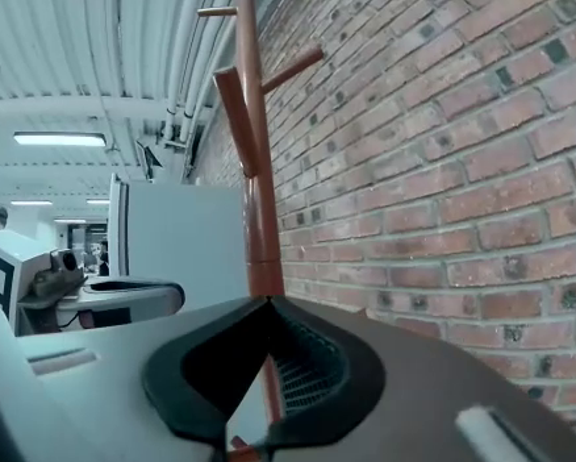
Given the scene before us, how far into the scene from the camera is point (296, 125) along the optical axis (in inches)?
25.14

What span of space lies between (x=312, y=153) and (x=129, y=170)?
4002 mm

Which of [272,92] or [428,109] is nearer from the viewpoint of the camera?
[428,109]

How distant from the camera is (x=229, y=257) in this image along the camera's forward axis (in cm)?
72.5

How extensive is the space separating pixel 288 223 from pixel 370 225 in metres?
0.34

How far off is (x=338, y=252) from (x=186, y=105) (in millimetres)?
1802

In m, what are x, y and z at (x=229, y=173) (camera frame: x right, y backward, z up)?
(-0.403, -1.282, 0.394)

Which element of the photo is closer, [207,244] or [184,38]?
[207,244]

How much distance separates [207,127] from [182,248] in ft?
6.17

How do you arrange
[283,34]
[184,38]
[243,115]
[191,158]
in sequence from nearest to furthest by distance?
[243,115] < [283,34] < [184,38] < [191,158]

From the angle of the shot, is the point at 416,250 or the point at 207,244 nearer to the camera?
the point at 416,250

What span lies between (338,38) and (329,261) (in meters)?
0.67

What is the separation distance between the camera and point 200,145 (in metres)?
2.29

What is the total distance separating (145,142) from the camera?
216.8 cm

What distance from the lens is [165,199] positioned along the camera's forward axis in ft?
2.01

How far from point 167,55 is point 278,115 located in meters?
1.53

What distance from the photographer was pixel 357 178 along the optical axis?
464mm

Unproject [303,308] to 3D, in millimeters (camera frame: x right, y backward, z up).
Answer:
(8, -101, -40)

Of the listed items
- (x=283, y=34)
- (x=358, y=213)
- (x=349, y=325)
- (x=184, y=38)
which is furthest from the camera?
(x=184, y=38)

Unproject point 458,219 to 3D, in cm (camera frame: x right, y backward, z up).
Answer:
(29.9, -29.2, 1.2)

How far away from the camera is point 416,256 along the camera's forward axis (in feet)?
1.20

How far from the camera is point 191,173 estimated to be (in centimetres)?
293.0

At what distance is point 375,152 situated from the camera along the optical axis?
0.41 metres
